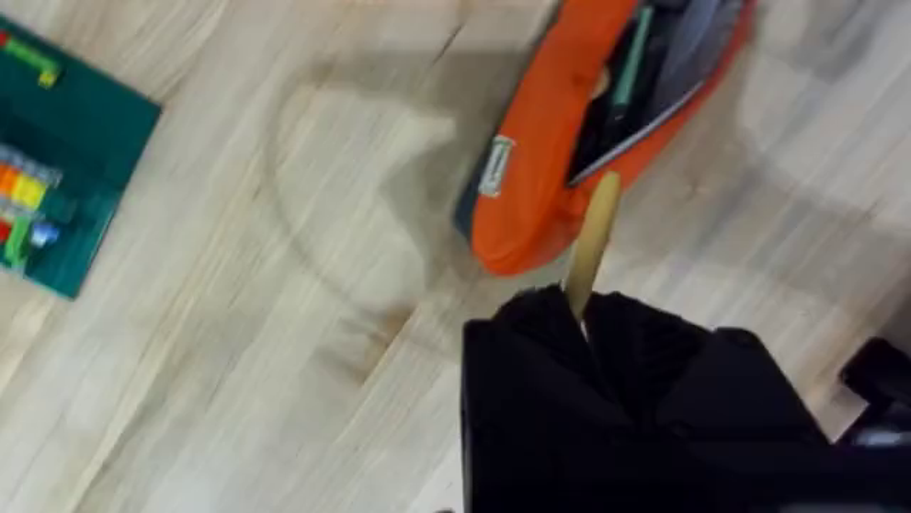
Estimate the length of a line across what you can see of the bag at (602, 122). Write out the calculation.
Physical size ~ 9.2 cm
Opposite edges: (526, 71), (652, 156)
Size in pixels = sqrt((652 - 526)**2 + (156 - 71)**2) = 152 px
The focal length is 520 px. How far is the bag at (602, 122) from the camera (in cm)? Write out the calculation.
Distance = focal length * physical size / size in pixels = 520 * 9.2 / 152 = 31.5 cm
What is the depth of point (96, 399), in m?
0.408
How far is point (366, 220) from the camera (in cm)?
38.7
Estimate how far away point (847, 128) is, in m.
0.386
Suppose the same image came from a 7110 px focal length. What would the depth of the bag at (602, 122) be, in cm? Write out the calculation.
Distance = focal length * physical size / size in pixels = 7110 * 9.2 / 152 = 430.3 cm
